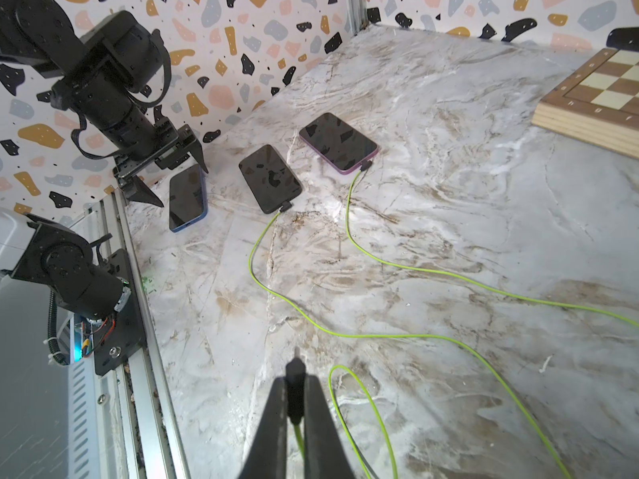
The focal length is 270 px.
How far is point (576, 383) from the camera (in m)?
0.21
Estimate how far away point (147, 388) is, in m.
0.32
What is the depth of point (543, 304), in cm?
24.1
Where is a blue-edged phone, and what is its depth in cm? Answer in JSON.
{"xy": [188, 208], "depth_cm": 48.0}
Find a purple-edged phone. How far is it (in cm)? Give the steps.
Location: (340, 143)
Opposite edges: (323, 157), (351, 126)
Apparent size = sqrt((351 - 323)**2 + (157 - 126)**2) = 42 px
Actual size ~ 7.1 cm
Depth = focal length * actual size / apparent size = 270 * 7.1 / 42 = 45.6 cm
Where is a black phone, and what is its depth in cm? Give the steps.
Location: (271, 180)
Opposite edges: (251, 190), (287, 166)
Apparent size = sqrt((287 - 251)**2 + (190 - 166)**2) = 43 px
Actual size ~ 7.2 cm
Depth = focal length * actual size / apparent size = 270 * 7.2 / 43 = 45.2 cm
